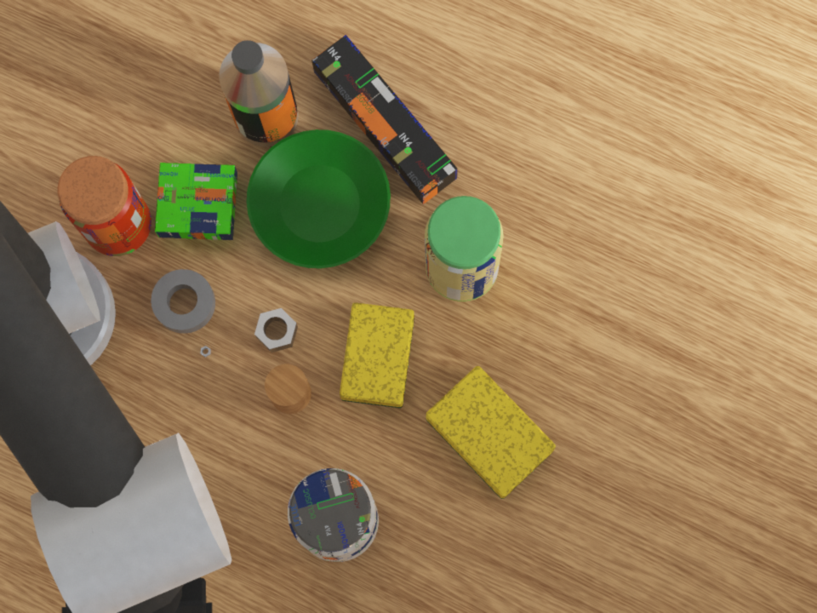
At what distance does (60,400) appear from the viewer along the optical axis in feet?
3.755

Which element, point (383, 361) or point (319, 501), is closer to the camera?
point (319, 501)

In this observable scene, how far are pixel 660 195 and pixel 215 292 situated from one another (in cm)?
47.9

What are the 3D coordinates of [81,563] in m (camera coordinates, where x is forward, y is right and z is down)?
(1.144, -0.233, 0.183)

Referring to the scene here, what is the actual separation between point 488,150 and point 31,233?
48.5cm

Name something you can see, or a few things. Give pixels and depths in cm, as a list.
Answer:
- sponge (490, 432): 160.9 cm
- nut (271, 318): 165.5 cm

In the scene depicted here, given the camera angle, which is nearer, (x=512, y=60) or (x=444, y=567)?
(x=444, y=567)

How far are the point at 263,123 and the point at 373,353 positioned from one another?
0.853 ft

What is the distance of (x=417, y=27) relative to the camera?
1737mm

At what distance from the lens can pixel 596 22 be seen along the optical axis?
1734mm

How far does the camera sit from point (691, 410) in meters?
1.643

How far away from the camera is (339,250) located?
1.671 m

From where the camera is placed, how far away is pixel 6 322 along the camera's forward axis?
3.718ft

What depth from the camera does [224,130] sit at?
1716 millimetres

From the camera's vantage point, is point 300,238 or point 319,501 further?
point 300,238

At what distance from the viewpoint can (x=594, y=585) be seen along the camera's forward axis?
1607 millimetres

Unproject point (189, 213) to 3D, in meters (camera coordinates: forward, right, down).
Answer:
(1.668, -0.228, -0.097)

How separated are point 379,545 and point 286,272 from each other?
30.0cm
